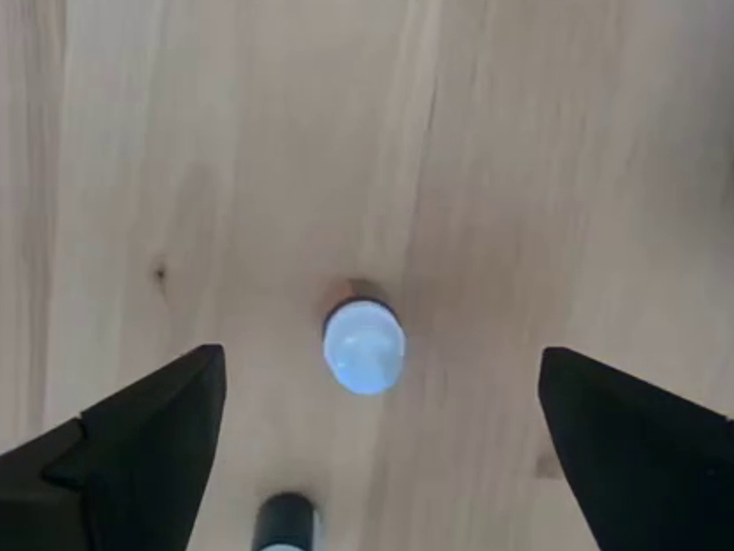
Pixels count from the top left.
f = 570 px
What is the distance between the camera and the spot at (242, 307)? A rough figure will do. Answer in a sentence.
The spot at (242, 307) is at a depth of 15cm.
Guess how far the spot at (315, 191) is from the lens. A rough figure will do. Answer in a sentence.
The spot at (315, 191) appears at a camera distance of 15cm.
Say which is nearer to the lens: the spot at (432, 456) or the spot at (201, 469). Answer in a sentence.
In this photo, of the spot at (432, 456) and the spot at (201, 469), the one closer to the camera is the spot at (201, 469).
